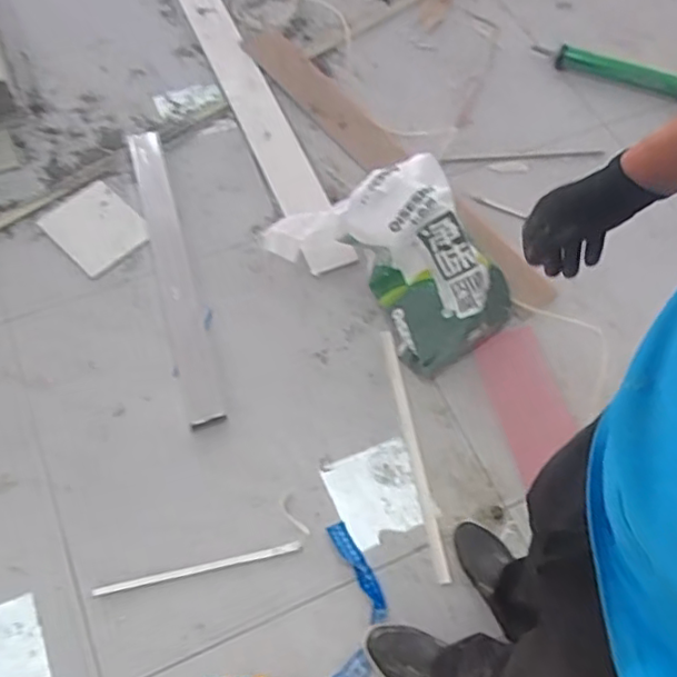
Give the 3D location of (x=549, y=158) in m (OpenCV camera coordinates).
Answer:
(0.438, -0.373, 1.396)

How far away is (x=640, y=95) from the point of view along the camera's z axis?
1414 mm

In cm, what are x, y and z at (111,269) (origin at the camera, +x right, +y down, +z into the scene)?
(-41.2, -12.5, 122.8)

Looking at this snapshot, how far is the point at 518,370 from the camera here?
49.19 inches

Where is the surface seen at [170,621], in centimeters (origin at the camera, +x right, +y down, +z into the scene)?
(-25.8, 43.6, 103.3)

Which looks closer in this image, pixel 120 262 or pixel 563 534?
pixel 563 534

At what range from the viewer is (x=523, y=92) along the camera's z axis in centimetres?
143.1

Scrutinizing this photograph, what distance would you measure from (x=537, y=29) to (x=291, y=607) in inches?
51.00

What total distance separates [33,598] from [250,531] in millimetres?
340

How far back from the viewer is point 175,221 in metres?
1.274

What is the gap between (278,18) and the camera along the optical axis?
1.355 metres

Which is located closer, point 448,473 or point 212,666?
point 212,666

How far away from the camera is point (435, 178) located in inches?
46.24

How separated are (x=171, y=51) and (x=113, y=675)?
1.094 meters

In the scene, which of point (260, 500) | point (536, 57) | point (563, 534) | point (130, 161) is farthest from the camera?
point (536, 57)

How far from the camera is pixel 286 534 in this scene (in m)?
1.116

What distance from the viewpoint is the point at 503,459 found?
1187mm

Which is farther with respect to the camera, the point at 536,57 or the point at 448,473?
the point at 536,57

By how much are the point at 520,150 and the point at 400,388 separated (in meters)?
0.567

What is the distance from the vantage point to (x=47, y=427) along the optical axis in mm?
1136

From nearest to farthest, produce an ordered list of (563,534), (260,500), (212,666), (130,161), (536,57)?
1. (563,534)
2. (212,666)
3. (260,500)
4. (130,161)
5. (536,57)

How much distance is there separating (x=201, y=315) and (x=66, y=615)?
53.7cm

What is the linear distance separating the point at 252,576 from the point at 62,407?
43.1cm
